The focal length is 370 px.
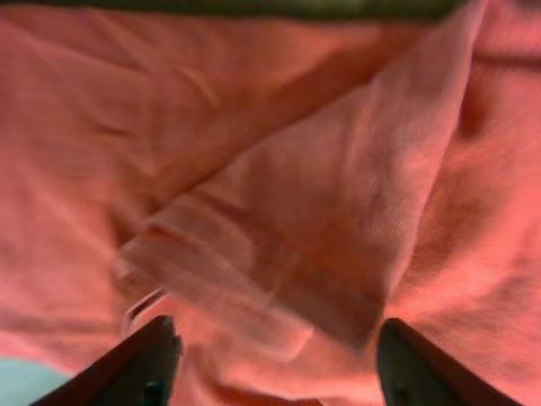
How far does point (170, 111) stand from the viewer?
0.448 ft

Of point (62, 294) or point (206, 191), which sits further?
point (62, 294)

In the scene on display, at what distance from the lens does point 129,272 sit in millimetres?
162

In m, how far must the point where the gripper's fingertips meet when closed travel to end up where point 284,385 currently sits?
0.080

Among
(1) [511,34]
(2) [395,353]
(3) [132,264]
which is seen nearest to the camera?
(2) [395,353]

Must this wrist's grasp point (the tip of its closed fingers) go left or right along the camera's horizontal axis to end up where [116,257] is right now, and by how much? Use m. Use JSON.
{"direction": "left", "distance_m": 0.069}

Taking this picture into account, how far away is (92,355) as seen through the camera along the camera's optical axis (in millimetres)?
189

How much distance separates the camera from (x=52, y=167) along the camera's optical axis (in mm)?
148

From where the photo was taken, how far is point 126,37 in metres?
0.130

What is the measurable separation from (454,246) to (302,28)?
0.299 feet

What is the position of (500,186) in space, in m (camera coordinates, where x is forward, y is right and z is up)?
(0.120, 0.077, 0.005)

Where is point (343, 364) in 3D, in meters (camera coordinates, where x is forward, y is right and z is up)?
(0.145, 0.029, -0.065)

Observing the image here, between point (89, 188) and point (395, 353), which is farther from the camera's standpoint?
point (89, 188)

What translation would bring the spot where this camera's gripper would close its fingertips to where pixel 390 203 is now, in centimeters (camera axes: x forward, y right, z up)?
(2.6, 3.9, 3.4)

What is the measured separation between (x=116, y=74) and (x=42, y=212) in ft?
0.227

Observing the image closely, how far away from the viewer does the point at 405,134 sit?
11.4cm

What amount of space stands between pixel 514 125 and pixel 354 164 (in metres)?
0.051

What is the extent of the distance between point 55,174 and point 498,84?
16.4 centimetres

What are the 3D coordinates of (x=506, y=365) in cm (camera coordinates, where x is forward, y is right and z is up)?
(14.2, 9.4, -6.5)

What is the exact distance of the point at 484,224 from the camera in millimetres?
124

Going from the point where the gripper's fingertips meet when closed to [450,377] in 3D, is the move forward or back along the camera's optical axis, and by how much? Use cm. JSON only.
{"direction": "back", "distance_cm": 3.2}

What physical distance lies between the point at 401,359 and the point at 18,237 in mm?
164

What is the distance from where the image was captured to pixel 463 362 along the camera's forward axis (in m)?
0.144

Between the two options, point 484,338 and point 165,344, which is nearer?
point 165,344

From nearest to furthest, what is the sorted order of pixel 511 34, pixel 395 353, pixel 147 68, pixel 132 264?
pixel 395 353 → pixel 511 34 → pixel 147 68 → pixel 132 264

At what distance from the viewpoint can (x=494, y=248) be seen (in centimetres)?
12.6

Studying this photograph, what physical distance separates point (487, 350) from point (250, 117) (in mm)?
128
